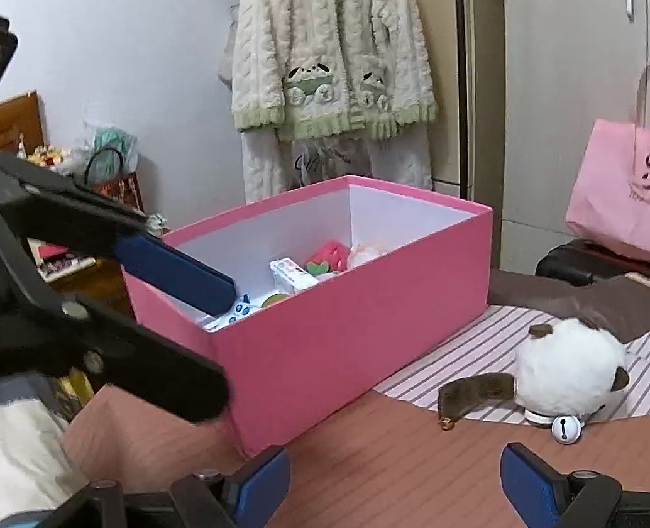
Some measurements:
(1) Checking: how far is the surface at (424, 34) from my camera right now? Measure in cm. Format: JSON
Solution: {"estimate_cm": 124.0}
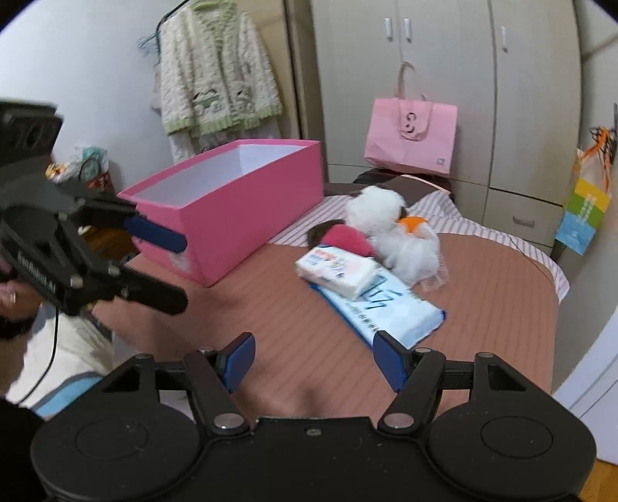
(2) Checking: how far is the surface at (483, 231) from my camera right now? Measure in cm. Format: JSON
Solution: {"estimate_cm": 38.5}
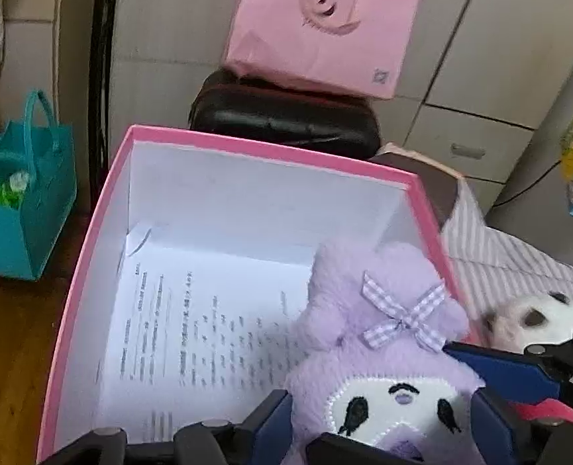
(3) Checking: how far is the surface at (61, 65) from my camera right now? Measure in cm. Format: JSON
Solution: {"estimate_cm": 105.8}
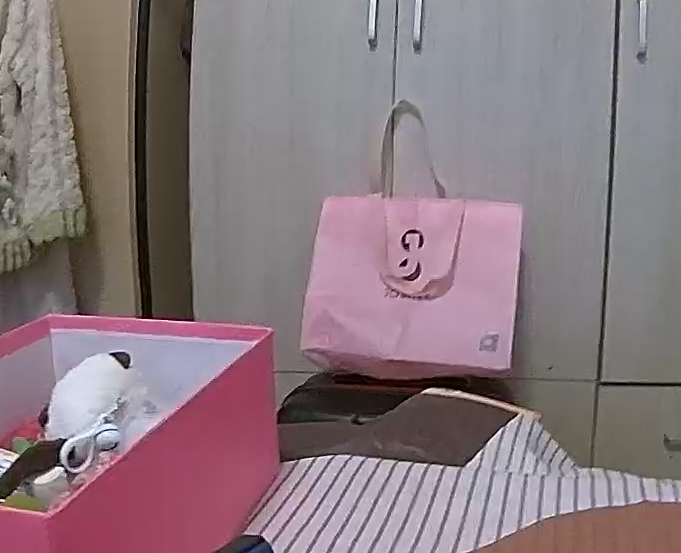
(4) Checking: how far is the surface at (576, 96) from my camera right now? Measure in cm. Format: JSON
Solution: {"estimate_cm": 110.7}
